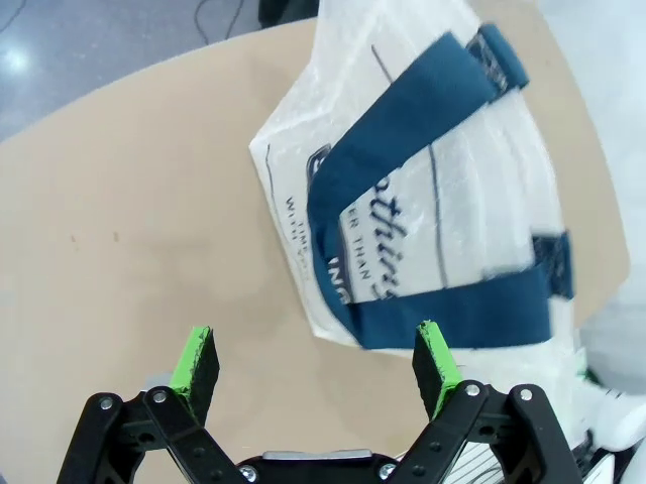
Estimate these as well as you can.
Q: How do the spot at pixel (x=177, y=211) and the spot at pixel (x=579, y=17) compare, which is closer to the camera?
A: The spot at pixel (x=177, y=211).
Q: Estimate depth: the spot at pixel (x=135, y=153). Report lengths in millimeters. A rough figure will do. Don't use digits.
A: Three hundred ninety millimetres.
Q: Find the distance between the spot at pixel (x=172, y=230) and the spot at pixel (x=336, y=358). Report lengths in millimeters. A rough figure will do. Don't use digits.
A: Two hundred forty-nine millimetres.
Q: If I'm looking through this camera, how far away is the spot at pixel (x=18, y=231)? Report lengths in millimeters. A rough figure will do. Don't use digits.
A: Three hundred forty-seven millimetres.
